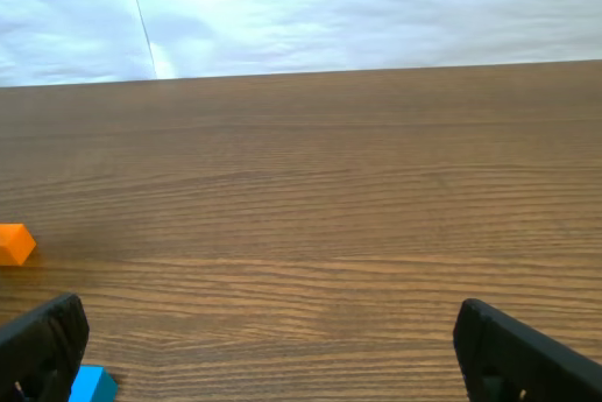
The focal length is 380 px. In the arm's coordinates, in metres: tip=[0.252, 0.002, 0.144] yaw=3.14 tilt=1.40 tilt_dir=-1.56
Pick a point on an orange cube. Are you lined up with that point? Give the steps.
Orange cube: pixel (8, 244)
Spot straight below the gripper: below the picture
Offset right in the picture ≈ -0.234 m
Offset up in the picture ≈ 0.167 m
Picture right, in the arm's axes = (cos(yaw), sin(yaw)) = (cos(3.14), sin(3.14)) = (-1.000, 0.002)
Picture up, in the arm's axes = (-sin(yaw), cos(yaw)) = (-0.002, -1.000)
Move = offset right × picture right + offset up × picture up = -0.234 × (-1.000, 0.002) + 0.167 × (-0.002, -1.000) = (0.234, -0.167) m
Goal = tip + move = (0.252, 0.002) + (0.234, -0.167) = (0.486, -0.165) m
Distance to move = √(0.234² + (-0.167)²) = 0.287 m
Lined up (within 0.02 m)? 0.287 ≥ 0.02, so no
